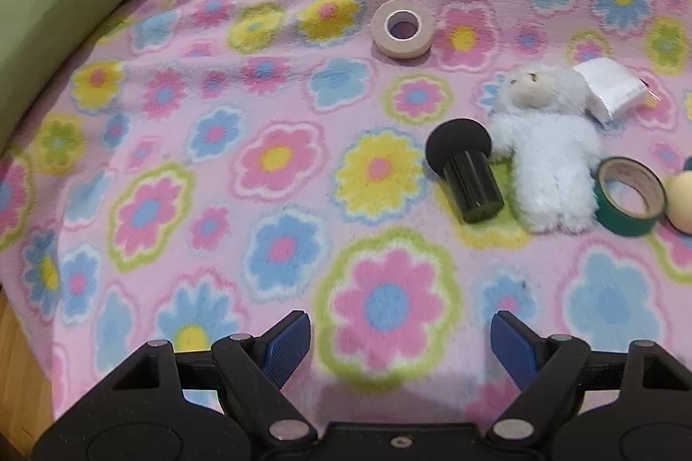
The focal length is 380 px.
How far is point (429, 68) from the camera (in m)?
0.281
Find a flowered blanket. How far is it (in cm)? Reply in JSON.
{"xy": [219, 169], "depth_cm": 22.9}
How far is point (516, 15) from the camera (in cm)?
27.1
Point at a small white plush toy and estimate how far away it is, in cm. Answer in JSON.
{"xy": [539, 126], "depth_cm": 20.4}
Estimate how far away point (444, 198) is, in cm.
21.2
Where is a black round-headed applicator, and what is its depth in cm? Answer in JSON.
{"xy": [457, 148], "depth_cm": 19.9}
